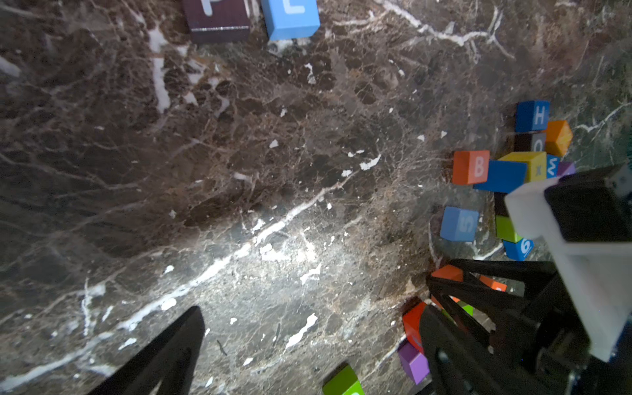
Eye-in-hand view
range to the orange block at (558, 130) from gripper tips: 14.0 inches
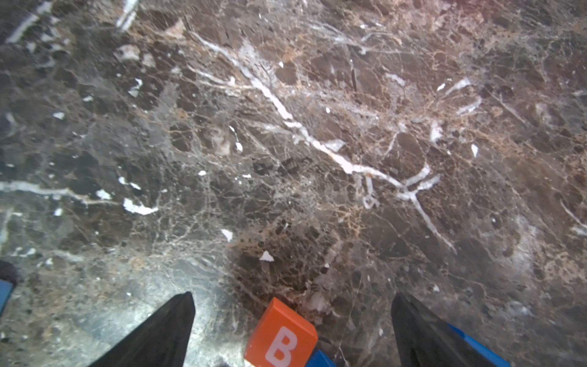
range to the orange block at (284, 339) from gripper tips: 1.2 inches
